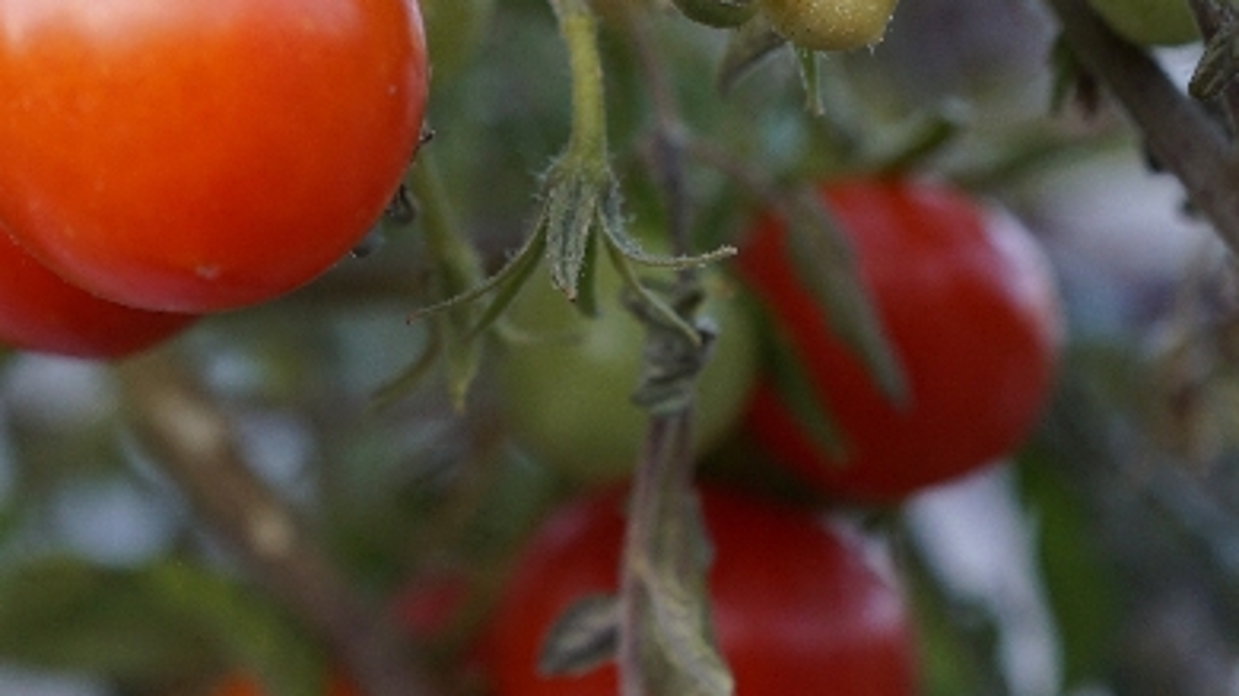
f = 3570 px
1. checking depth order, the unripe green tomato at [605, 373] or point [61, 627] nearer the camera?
unripe green tomato at [605, 373]
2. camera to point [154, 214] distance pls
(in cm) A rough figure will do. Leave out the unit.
20
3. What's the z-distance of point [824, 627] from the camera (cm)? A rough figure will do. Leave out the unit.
30
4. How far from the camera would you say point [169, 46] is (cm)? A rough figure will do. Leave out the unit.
20
